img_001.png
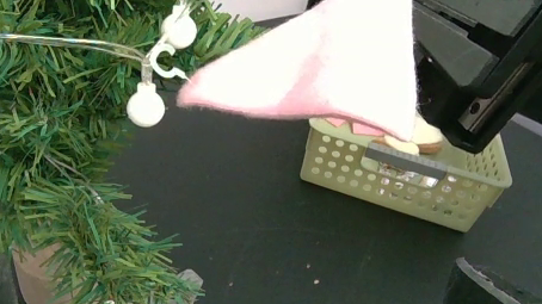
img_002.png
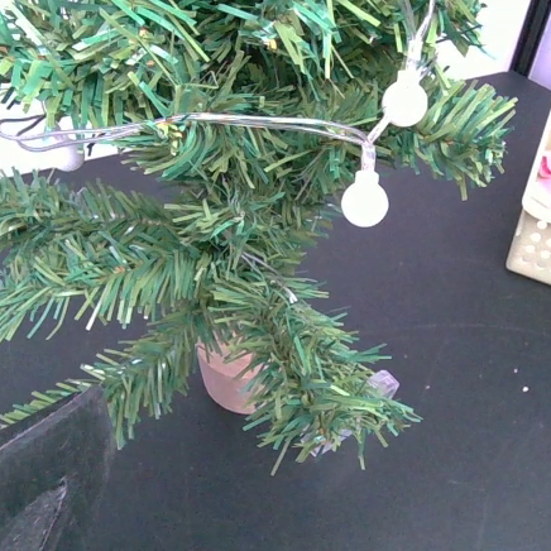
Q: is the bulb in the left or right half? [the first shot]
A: left
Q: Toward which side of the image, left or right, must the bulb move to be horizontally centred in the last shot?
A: left
